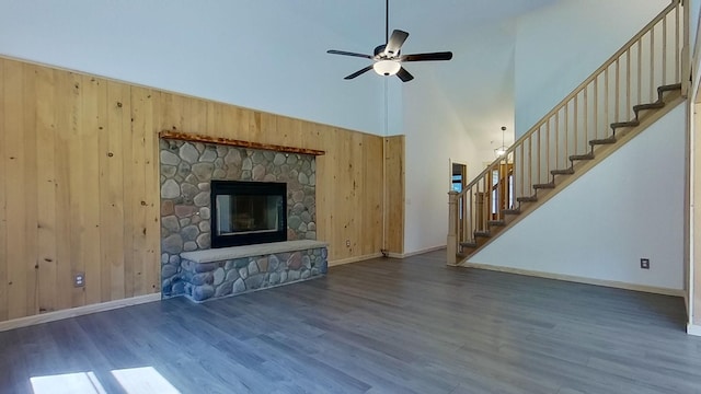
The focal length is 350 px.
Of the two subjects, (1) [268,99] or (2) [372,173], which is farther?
(2) [372,173]

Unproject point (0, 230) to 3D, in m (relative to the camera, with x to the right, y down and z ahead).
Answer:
(-3.00, 0.29, 3.02)

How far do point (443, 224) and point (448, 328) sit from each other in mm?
5171

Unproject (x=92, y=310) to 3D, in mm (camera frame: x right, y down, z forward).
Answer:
(-2544, 1118, 3477)

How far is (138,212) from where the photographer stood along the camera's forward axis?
3.79 meters

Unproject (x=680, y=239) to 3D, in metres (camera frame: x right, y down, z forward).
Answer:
(3.69, 0.47, 3.94)

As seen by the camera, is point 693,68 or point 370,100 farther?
point 370,100

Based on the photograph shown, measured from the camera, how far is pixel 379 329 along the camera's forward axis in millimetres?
2984

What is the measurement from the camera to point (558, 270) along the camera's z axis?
4.82 metres

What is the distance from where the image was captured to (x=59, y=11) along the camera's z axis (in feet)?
10.7

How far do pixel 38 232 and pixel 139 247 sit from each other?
0.85 meters

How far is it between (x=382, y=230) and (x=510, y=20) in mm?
4161

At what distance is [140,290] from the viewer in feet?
12.5

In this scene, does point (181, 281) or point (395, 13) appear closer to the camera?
point (181, 281)

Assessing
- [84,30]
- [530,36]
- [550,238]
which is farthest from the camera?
[530,36]

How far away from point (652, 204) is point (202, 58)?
5.58 metres

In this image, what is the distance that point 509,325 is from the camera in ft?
10.0

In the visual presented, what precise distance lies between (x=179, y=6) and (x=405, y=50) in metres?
3.75

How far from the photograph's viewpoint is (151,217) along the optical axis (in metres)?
3.89

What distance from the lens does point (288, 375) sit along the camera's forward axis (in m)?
2.23

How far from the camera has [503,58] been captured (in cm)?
651

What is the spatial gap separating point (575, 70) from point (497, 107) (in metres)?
2.19

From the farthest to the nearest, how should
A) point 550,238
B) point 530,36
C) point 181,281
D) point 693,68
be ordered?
point 530,36
point 550,238
point 181,281
point 693,68
